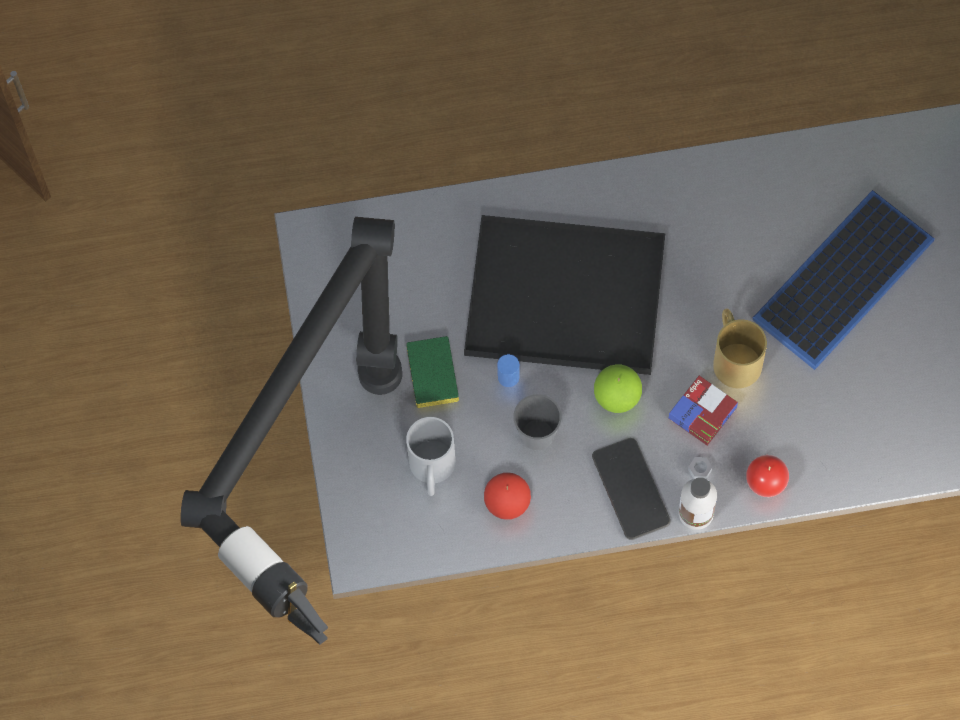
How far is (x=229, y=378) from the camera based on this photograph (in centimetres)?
513.5

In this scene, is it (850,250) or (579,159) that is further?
(579,159)

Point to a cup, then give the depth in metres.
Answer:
[537, 420], 4.406 metres

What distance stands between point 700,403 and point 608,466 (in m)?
0.177

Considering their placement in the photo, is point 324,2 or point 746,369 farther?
point 324,2

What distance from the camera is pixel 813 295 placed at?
4.461 metres

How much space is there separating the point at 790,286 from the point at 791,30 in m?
1.051

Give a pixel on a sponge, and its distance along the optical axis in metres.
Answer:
(432, 372), 4.416 metres

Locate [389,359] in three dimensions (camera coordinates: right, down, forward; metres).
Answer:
(-0.140, -0.001, 4.317)

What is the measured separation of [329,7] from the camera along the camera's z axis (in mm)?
5413

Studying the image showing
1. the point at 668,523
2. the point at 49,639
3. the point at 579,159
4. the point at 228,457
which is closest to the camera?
the point at 228,457

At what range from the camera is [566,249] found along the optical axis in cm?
451.3

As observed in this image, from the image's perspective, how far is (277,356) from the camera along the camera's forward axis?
16.892ft

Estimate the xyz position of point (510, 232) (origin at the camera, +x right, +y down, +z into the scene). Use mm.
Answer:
(50, -207, 4526)

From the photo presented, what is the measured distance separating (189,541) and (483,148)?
3.094ft

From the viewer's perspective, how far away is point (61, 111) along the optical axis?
534.1 centimetres

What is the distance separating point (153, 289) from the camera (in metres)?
5.202

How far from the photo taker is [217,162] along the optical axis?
5.296 meters

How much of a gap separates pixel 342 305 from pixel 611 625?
3.658ft
